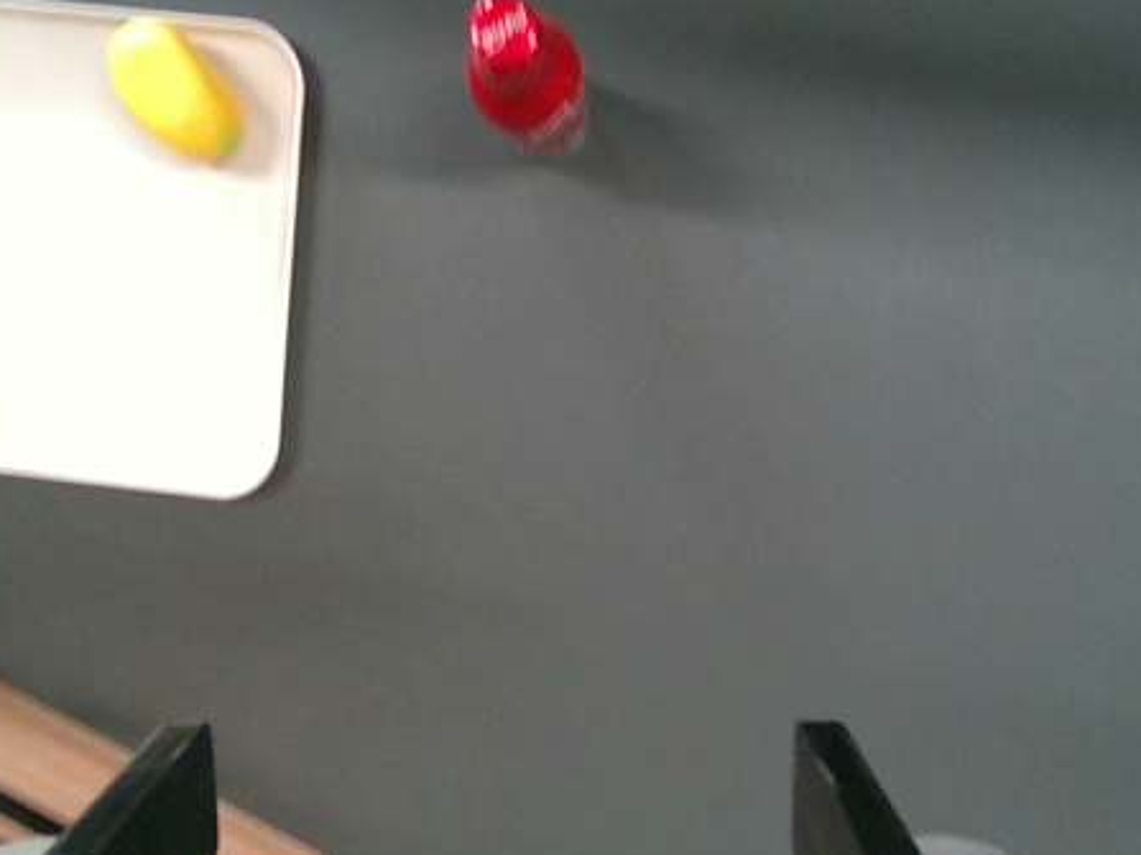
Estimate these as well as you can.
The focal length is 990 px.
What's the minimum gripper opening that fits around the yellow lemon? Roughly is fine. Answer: 47 mm
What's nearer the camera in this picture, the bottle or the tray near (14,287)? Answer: the bottle
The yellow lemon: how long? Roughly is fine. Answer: 85 mm
